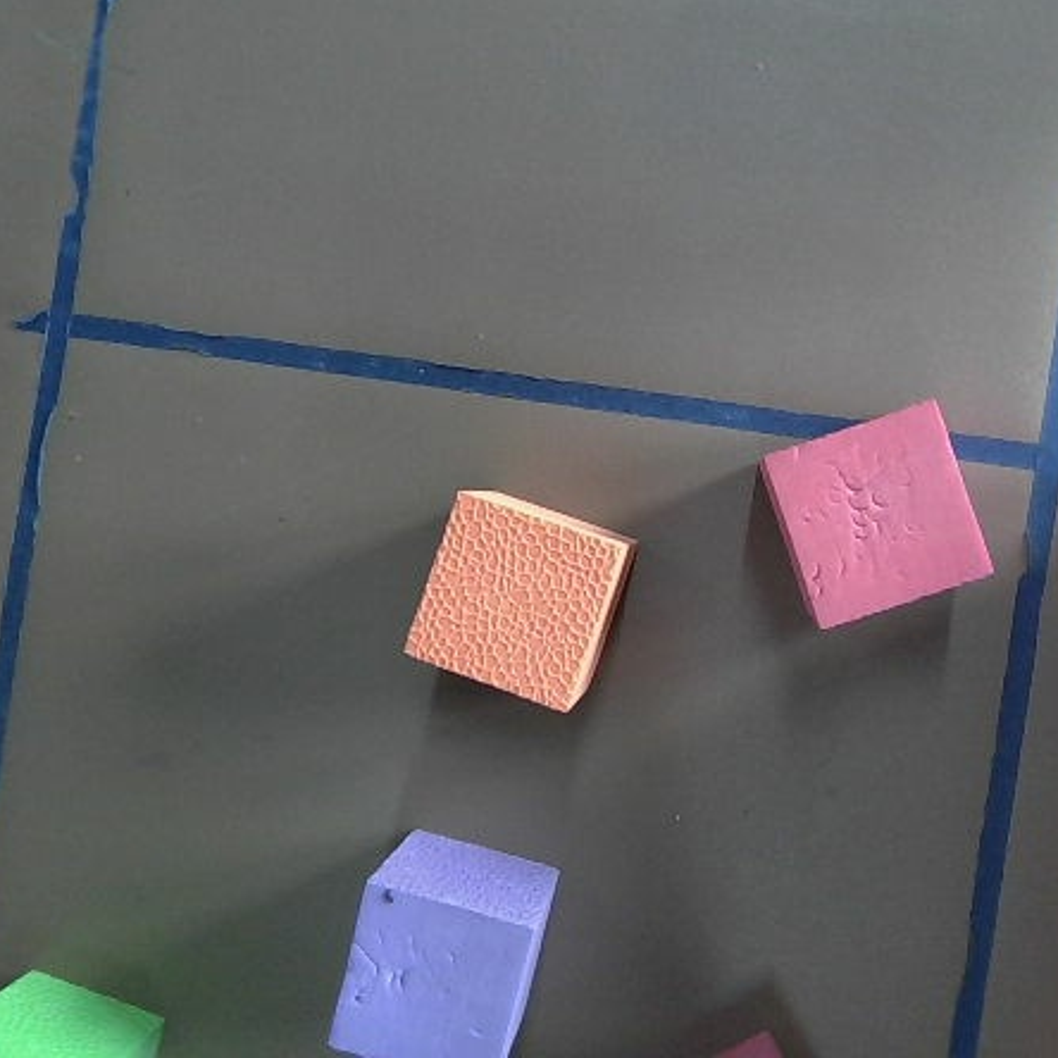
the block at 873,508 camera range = 364 mm
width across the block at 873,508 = 61 mm
